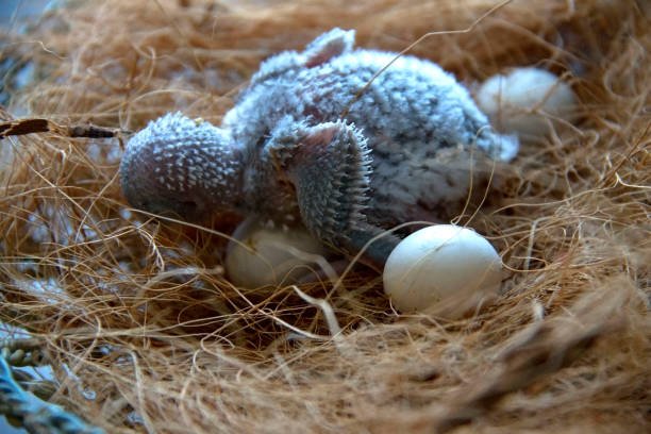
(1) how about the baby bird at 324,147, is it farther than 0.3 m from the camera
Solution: nope
